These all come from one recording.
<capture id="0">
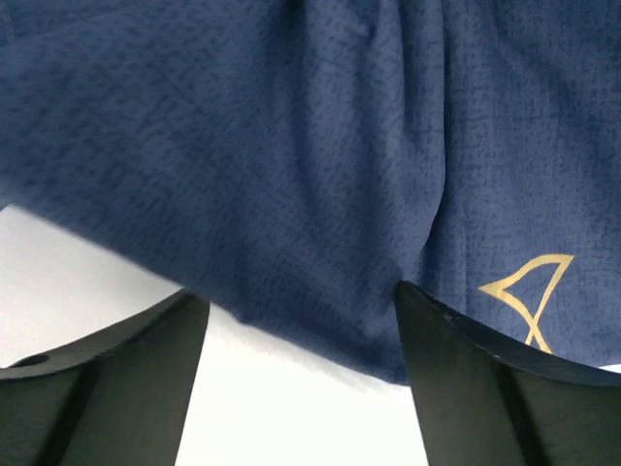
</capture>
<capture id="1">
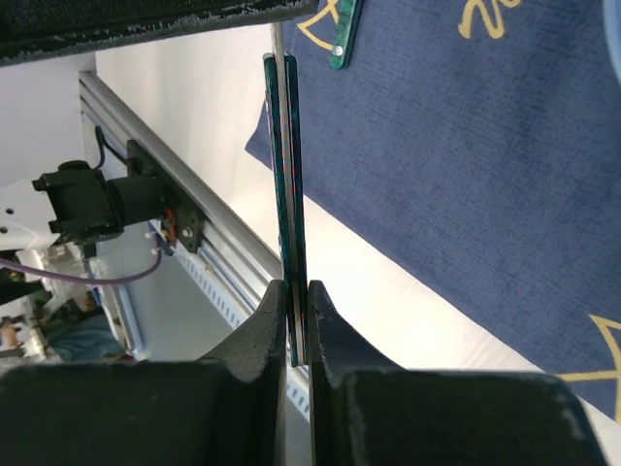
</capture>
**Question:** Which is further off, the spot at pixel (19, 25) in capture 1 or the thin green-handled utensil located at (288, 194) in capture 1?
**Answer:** The thin green-handled utensil located at (288, 194) in capture 1.

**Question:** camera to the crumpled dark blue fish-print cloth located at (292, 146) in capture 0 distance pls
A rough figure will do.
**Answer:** Around 13 cm.

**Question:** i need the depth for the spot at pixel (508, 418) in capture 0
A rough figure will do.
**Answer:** Around 7 cm.

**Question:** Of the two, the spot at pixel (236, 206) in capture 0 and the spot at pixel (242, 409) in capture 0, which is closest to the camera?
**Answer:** The spot at pixel (236, 206) in capture 0.

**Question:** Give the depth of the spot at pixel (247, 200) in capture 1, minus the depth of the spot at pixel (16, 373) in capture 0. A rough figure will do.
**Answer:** 33 cm.

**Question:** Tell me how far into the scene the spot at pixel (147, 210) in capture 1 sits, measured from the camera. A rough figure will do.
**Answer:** Around 48 cm.

